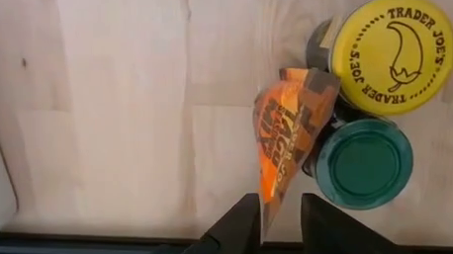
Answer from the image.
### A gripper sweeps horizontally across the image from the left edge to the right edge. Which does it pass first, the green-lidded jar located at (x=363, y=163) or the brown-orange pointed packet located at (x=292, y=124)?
the brown-orange pointed packet

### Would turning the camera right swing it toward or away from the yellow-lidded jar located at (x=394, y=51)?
toward

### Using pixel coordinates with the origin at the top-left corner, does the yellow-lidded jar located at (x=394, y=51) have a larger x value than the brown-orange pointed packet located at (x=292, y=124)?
yes

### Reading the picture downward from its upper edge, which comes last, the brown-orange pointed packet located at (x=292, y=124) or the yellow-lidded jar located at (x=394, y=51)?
the brown-orange pointed packet

